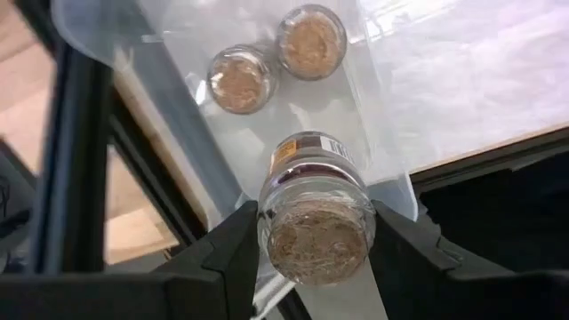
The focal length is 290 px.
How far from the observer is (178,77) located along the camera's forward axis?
0.767ft

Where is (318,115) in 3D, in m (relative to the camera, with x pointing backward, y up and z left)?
(-0.236, 0.039, -0.026)

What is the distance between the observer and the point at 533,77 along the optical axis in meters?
0.206

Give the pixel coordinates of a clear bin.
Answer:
(156, 44)

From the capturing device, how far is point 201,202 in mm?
268

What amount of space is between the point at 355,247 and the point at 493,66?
7.98 inches

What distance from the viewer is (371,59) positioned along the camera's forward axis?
213mm

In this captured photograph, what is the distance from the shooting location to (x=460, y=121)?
8.87 inches

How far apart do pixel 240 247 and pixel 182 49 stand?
0.200 m

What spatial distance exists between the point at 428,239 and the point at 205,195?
0.213m

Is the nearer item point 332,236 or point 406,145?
point 332,236

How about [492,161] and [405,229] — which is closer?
[405,229]

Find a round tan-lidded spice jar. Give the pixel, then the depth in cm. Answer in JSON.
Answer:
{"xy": [316, 209], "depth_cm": 7.9}

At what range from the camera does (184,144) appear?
238mm

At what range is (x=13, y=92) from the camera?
25.9cm

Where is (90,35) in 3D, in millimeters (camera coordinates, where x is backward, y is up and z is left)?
(-160, 72, 111)

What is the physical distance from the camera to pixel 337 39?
0.155 m

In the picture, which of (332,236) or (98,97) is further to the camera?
(98,97)
